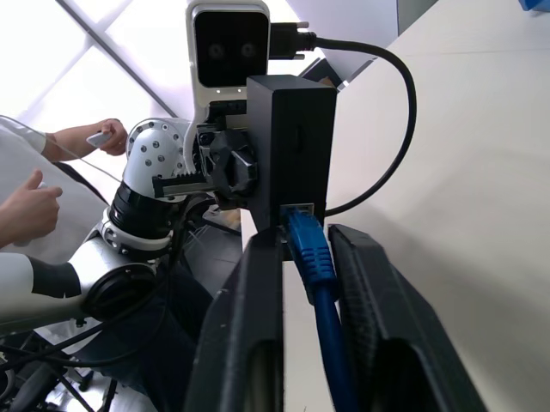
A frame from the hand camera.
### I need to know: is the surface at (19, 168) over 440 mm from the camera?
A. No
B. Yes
B.

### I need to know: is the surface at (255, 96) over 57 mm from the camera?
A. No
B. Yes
B.

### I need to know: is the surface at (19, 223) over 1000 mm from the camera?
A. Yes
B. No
B.

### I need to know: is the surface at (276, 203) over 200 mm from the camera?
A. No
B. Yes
A.

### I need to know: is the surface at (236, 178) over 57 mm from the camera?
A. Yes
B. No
A.

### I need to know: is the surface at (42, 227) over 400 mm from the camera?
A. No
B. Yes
B.

